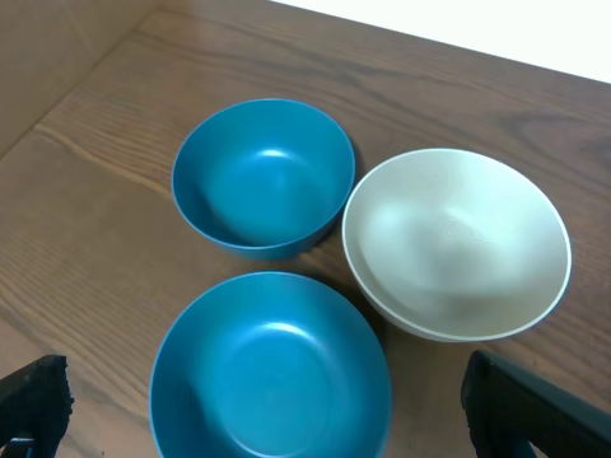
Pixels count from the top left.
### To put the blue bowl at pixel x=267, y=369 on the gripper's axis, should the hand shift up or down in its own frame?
down

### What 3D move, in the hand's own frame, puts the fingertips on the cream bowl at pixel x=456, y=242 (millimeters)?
186 mm right, 108 mm down, 271 mm forward

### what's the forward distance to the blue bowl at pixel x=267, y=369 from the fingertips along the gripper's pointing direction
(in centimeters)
18.9 cm

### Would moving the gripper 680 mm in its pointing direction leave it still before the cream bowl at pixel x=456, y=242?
no

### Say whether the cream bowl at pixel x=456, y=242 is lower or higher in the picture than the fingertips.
higher

